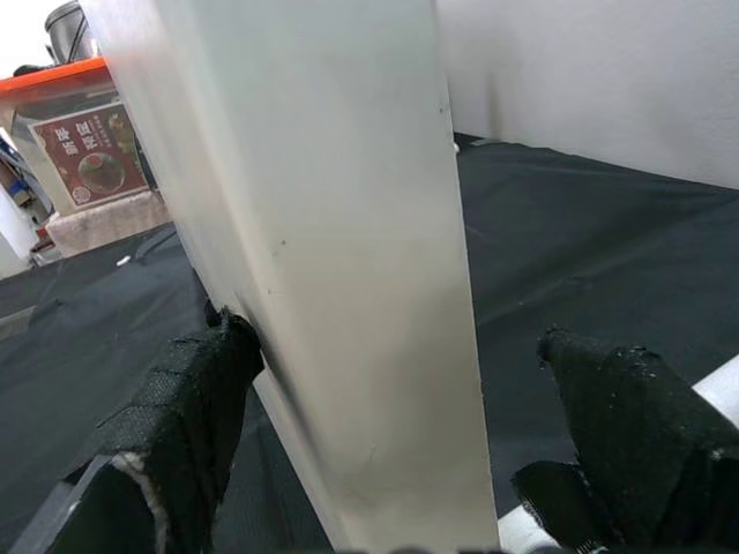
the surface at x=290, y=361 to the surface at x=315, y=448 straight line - 24 millimetres
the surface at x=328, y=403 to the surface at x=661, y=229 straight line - 389 millimetres
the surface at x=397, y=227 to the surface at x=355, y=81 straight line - 23 millimetres
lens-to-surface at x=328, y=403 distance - 84 millimetres
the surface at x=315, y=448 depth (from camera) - 94 millimetres
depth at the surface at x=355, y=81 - 65 millimetres
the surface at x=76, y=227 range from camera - 991 millimetres
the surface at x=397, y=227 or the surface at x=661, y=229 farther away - The surface at x=661, y=229
